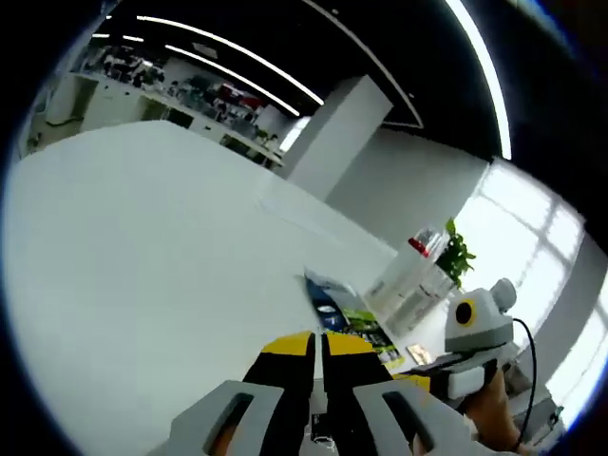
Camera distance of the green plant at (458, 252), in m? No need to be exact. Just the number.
0.81
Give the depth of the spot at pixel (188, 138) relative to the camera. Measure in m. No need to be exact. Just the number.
0.52
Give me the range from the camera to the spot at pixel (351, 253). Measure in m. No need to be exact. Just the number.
0.53
